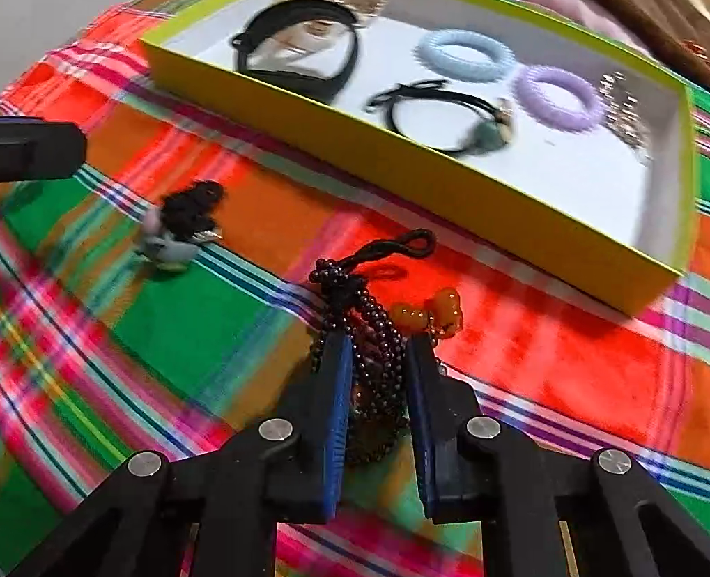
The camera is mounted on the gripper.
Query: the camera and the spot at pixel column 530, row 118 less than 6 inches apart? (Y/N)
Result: N
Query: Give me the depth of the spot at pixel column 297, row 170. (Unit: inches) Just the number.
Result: 6.9
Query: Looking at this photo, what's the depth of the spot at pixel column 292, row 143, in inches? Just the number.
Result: 7.0
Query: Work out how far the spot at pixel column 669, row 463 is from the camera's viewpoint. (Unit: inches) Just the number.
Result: 4.3
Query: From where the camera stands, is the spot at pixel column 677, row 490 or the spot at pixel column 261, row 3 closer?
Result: spot at pixel column 677, row 490
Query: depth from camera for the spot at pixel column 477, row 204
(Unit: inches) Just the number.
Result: 5.6
